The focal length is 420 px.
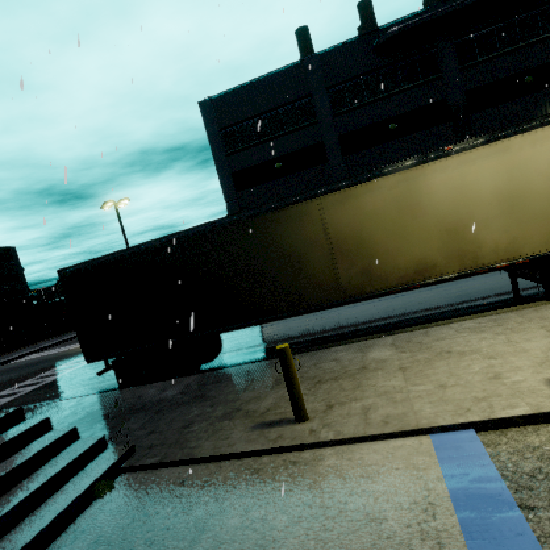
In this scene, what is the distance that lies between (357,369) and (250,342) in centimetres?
748

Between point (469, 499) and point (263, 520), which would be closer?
point (469, 499)

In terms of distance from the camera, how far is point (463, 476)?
4194 mm

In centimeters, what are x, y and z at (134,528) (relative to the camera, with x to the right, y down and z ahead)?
(-163, 295, 454)

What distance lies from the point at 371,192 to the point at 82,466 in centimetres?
799

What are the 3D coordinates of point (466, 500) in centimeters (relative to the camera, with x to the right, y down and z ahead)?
(174, 208, 383)

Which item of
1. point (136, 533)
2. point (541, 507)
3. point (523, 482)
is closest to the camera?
point (541, 507)

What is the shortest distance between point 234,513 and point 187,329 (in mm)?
7060

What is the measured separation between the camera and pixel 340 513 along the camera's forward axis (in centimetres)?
403

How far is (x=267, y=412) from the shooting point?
6.98m

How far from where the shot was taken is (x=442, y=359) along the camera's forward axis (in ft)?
24.7

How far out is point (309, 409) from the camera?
6.65 metres

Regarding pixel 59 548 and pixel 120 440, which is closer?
pixel 59 548

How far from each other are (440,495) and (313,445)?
1.85 metres

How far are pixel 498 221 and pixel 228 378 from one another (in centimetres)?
686

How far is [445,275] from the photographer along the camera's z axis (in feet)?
32.0

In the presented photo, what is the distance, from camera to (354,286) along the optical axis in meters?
10.2

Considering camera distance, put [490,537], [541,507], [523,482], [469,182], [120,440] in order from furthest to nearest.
[469,182] → [120,440] → [523,482] → [541,507] → [490,537]

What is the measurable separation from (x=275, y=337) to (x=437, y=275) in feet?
21.9

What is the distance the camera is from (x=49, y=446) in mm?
6135

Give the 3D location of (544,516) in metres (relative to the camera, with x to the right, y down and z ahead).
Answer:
(2.21, 2.01, 3.51)

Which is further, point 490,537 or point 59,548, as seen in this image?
point 59,548

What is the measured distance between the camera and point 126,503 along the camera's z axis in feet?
16.9
